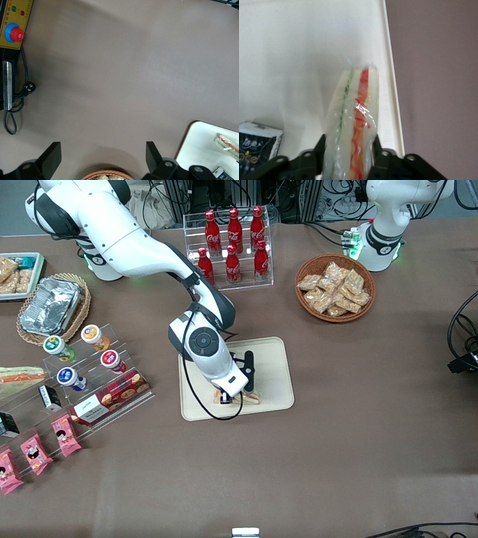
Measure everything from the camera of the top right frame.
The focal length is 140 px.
the small black packet @ <256, 147> side relative to gripper (left/right) - Left.
required vertical fingertip shift to the small black packet @ <256, 147>, wrist frame - Down 20mm.
